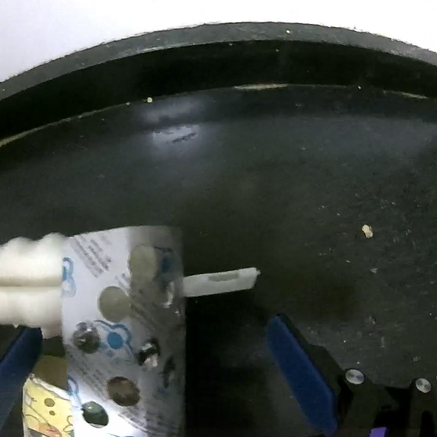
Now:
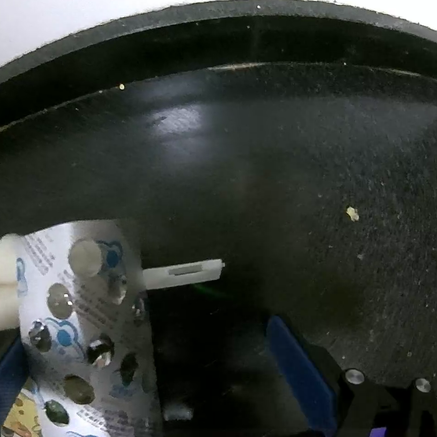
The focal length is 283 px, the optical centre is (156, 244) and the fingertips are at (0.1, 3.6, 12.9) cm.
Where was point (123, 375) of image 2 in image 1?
[164, 377]
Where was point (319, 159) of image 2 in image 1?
[339, 180]
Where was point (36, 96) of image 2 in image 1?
[57, 105]
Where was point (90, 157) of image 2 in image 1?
[118, 169]
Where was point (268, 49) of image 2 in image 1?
[293, 71]
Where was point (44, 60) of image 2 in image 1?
[75, 67]
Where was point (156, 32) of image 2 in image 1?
[191, 49]
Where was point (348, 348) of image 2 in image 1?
[363, 355]
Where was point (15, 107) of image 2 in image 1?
[38, 114]
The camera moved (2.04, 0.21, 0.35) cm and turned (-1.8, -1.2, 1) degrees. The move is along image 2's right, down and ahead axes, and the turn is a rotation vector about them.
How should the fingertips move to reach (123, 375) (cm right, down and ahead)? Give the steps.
In image 1: (164, 377)
Lens distortion: too large to triangulate
Depth ≈ 9.1 cm
Right of the camera ≈ -1.1 cm
Down from the camera ≈ 4.6 cm
From the fingertips = (right, down, depth) - fingertips = (-1.1, 4.6, 9.1) - (0.1, 3.6, 12.9) = (-1.2, 1.0, -3.8) cm
Would the fingertips close on that exact spot? maybe
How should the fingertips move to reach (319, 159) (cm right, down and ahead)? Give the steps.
In image 1: (339, 180)
Lens distortion: too large to triangulate
Depth ≈ 13.2 cm
Right of the camera ≈ 9.0 cm
Down from the camera ≈ -4.7 cm
From the fingertips = (right, down, depth) - fingertips = (9.0, -4.7, 13.2) - (0.1, 3.6, 12.9) = (8.9, -8.3, 0.3) cm
Would the fingertips close on that exact spot? no
